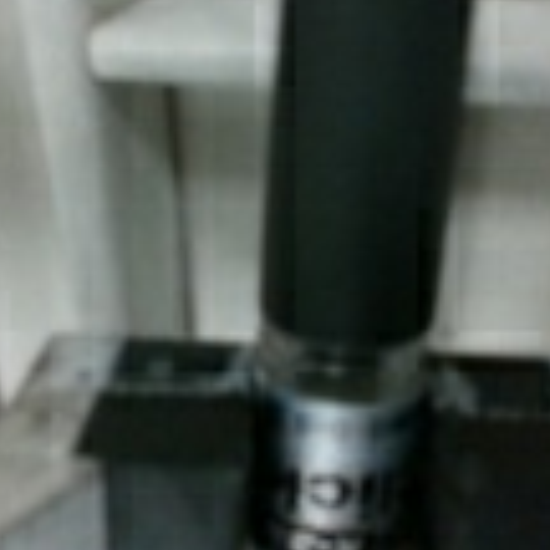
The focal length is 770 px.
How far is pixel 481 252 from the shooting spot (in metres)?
0.086

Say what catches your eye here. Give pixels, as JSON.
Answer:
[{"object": "pen", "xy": [359, 155]}]

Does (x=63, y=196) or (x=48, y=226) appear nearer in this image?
(x=63, y=196)

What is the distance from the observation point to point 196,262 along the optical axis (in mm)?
95

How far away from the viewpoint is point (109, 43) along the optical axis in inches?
2.68

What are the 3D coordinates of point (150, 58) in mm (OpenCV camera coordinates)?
(-11, -18, 67)

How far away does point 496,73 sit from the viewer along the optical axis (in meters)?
0.062

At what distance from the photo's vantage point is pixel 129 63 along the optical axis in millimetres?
68

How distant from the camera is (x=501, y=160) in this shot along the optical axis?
8.2 centimetres

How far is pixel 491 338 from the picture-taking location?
0.090 m

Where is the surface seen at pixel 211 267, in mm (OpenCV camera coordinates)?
(-8, -1, 95)

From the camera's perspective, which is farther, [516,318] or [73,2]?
[516,318]

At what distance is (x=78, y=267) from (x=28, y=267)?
0.086 feet

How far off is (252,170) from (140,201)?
0.014 meters

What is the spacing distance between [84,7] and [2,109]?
0.030 m

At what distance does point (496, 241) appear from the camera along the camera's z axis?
0.279 feet

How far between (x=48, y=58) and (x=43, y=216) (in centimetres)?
3.3
